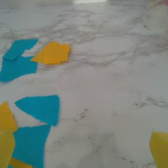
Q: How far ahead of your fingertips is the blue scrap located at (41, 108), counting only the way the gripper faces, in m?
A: 0.083 m.
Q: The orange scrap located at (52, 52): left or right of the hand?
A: Left, that's it.
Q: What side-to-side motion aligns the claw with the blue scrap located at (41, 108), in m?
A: 0.055 m left, approximately.
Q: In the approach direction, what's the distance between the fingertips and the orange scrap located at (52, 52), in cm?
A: About 18.6 cm.
